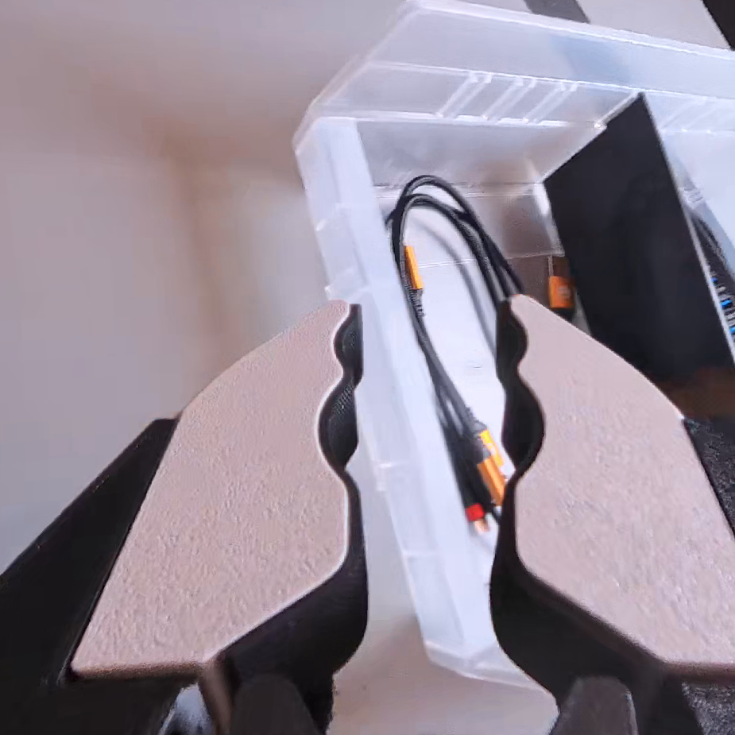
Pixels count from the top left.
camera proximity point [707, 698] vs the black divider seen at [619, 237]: point [707, 698]
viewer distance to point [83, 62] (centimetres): 25
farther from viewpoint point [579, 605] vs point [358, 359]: point [358, 359]
